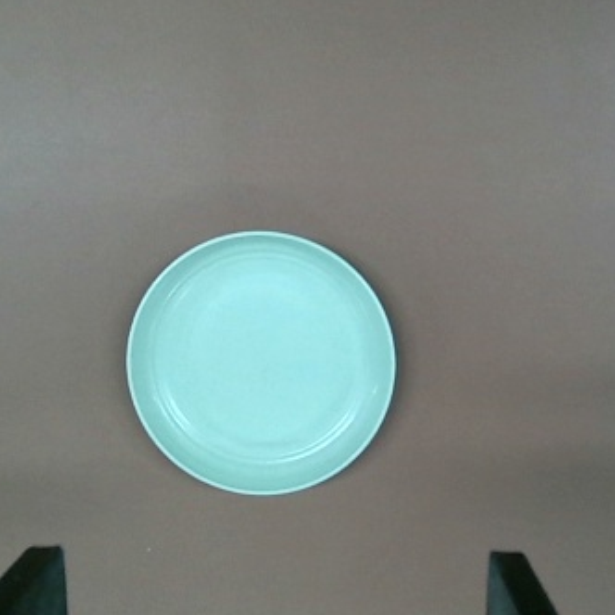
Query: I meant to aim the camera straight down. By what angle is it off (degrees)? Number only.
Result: 7
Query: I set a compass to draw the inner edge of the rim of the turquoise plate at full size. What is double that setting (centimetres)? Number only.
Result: 18.8
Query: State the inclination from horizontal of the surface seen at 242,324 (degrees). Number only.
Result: 1
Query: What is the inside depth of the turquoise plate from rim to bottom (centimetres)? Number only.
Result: 1.8
